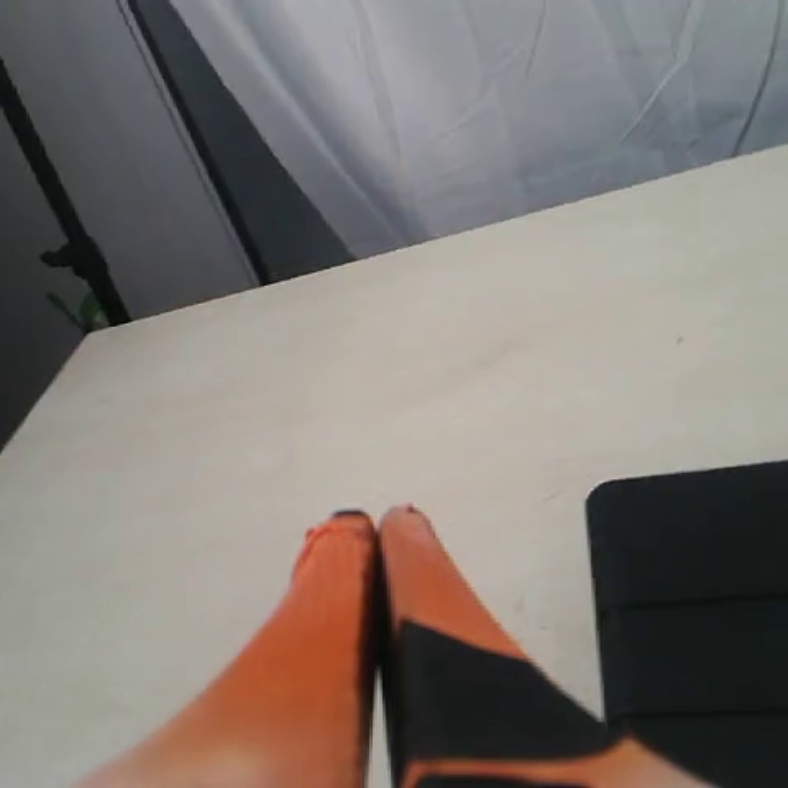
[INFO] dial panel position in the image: Not in frame.
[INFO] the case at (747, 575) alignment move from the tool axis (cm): right: 13.4, down: 10.4
